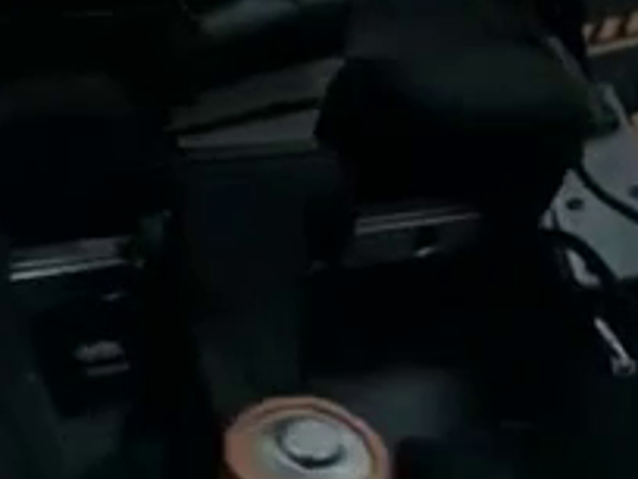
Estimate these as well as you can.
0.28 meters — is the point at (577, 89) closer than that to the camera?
no

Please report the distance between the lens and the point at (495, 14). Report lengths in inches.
about 18.0 inches

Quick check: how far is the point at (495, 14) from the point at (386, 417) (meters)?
about 0.186 meters

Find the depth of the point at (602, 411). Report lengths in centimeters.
about 45.4 centimeters

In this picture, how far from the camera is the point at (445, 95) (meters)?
about 0.433 meters

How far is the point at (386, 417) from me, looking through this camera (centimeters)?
about 47.9 centimeters

